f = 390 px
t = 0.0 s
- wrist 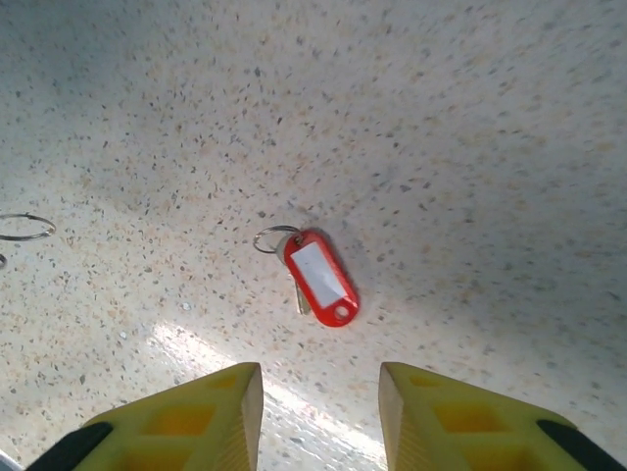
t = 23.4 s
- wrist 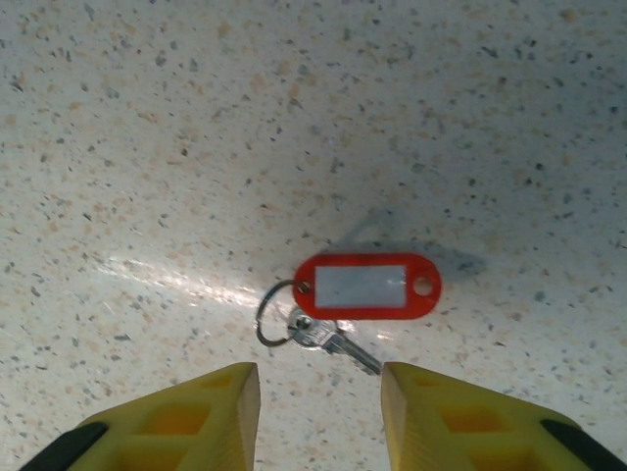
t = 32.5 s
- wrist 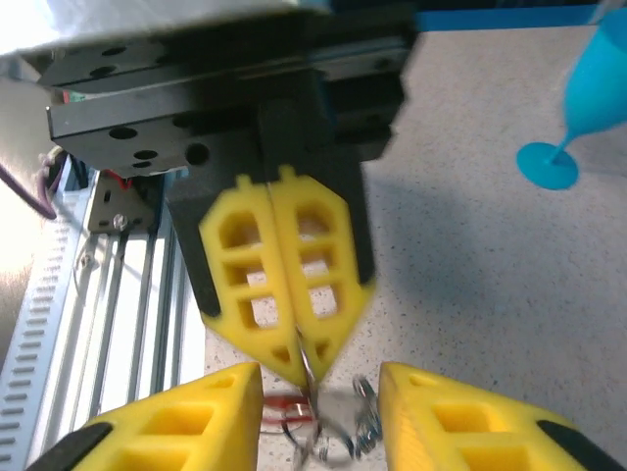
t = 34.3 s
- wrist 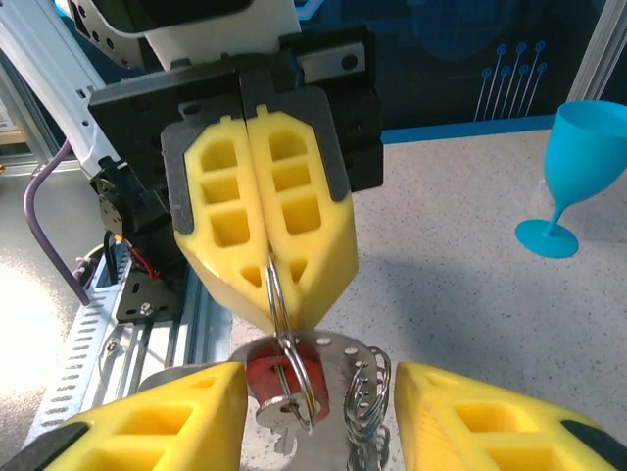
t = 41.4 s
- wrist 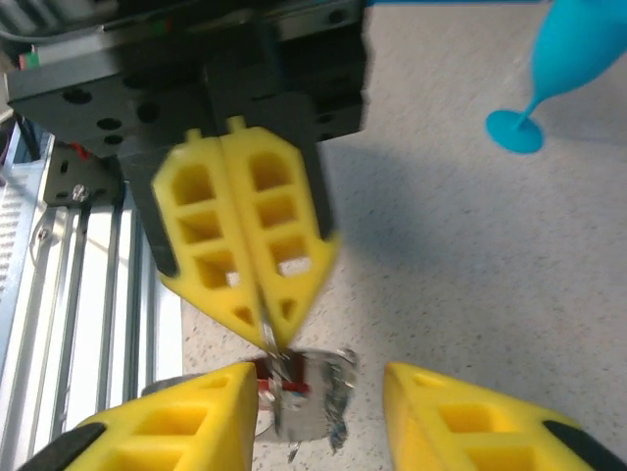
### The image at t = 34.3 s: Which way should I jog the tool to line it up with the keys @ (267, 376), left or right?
Left

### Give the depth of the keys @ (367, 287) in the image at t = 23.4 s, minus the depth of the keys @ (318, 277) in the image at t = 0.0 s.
-0.055 metres

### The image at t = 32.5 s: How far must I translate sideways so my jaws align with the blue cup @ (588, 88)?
Right by 0.247 metres

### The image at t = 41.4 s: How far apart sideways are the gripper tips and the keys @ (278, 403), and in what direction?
Left by 0.012 metres

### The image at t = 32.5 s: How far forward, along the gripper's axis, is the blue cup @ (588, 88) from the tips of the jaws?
0.306 metres

